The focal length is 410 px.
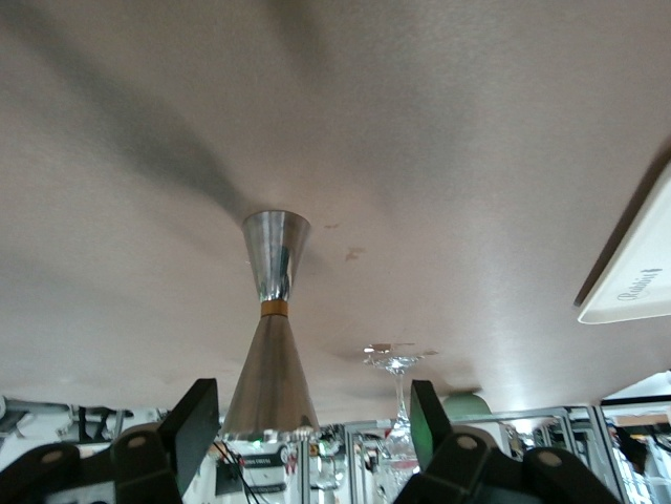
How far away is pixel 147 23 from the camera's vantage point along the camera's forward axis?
125 mm

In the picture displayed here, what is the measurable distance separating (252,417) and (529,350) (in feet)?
1.766

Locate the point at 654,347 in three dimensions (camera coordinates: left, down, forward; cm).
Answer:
(-48.6, 13.9, 62.0)

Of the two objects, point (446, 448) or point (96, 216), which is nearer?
point (446, 448)

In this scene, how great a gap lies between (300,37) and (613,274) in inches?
12.31

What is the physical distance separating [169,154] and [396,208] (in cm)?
12.0

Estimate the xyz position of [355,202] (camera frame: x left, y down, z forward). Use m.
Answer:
(-0.009, -0.030, 0.222)

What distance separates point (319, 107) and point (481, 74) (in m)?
0.062

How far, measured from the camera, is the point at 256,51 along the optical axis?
0.136 meters

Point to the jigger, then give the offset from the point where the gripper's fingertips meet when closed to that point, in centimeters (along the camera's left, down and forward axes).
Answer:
(269, 335), offset (2.4, -2.3, 3.7)

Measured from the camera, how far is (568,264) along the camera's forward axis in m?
0.313

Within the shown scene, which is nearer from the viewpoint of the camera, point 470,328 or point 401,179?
point 401,179

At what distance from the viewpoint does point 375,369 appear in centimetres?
66.9

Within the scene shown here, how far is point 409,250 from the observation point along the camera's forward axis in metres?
0.279

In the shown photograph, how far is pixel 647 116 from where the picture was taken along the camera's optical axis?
0.172m

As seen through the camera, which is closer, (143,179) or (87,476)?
(87,476)

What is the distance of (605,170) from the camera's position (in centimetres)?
20.6

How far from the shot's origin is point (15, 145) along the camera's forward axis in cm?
17.0
